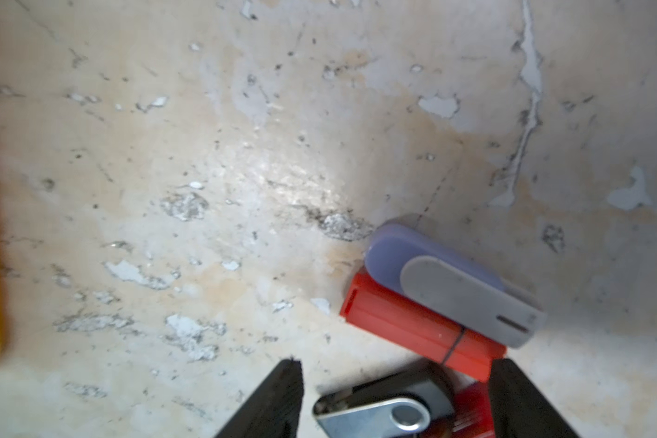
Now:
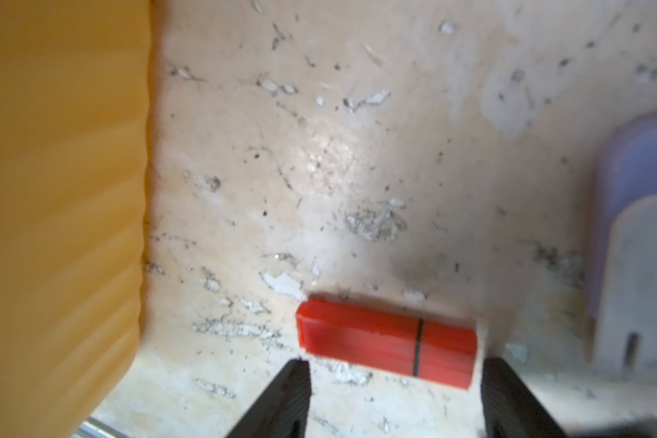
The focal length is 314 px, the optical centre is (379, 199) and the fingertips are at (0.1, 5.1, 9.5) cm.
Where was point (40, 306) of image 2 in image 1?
out of view
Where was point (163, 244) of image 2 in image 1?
[13, 247]
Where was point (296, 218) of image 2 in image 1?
[122, 207]
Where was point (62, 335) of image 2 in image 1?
out of view
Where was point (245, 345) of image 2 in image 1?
[105, 338]
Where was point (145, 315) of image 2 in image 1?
[6, 322]
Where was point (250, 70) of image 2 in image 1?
[59, 86]
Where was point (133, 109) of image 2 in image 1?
out of view
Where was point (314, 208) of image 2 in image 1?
[134, 197]
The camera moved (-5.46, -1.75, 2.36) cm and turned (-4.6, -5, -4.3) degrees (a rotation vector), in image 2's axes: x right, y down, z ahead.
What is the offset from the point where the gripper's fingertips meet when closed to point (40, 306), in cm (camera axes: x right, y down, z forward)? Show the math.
In image 1: out of view, so can't triangulate
Estimated depth ~ 7.5 cm
Right of the camera ~ -8.2 cm
Down from the camera ~ 2.4 cm
From the fingertips = (right, down, depth) - fingertips = (-8.2, 2.4, 7.5) - (0.1, 5.1, 9.5) = (-8.3, -2.7, -2.0) cm
Is that point where the fingertips would close? no
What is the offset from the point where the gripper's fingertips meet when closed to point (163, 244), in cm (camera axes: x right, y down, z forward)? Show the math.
In image 1: (13, 247)
Lens distortion: small
With the camera's turn undone = (13, 247) rotated by (4.6, 5, 4.3) degrees = (72, 194)
Disparity in x = 72 - 163 = -91 px
Pixels from centre = 72 - 379 = -307 px
Depth = (focal length * move right - pixels from centre * move ahead) / disparity = (314 * (-5.46) - (-307) * 2.36) / (-91) = (-1714.44 - (-724.52)) / (-91) = -989.92 / (-91) = 10.9 cm
Right of the camera ~ -7.6 cm
Down from the camera ~ 1.4 cm
From the fingertips = (right, down, depth) - fingertips = (-7.6, 1.4, 10.9) - (0.1, 5.1, 9.5) = (-7.7, -3.7, 1.4) cm
Is that point where the fingertips would close? no
